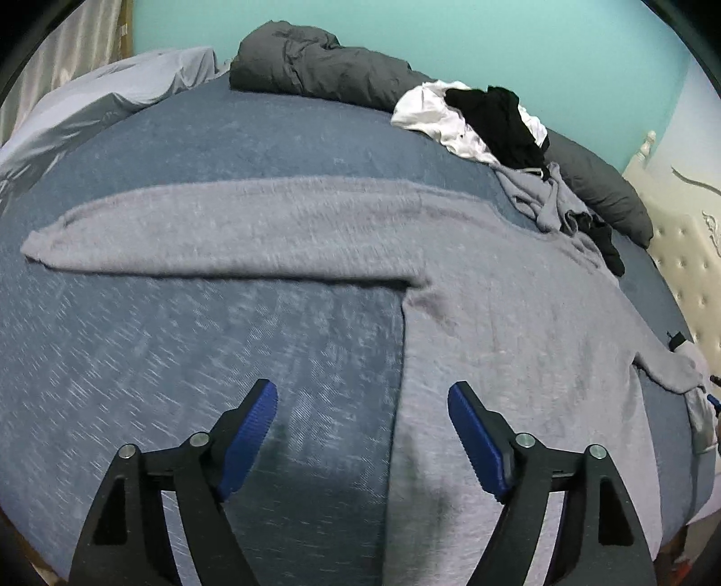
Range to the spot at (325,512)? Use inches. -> 5.4 inches from the camera.
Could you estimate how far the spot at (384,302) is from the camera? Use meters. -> Its depth is about 0.249 meters.
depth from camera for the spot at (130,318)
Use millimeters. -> It's 166 millimeters away.
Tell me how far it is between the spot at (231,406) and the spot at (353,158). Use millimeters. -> 406 millimeters or so.
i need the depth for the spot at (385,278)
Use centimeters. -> 24.5 centimeters from the camera.
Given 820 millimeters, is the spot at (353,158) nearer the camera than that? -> yes
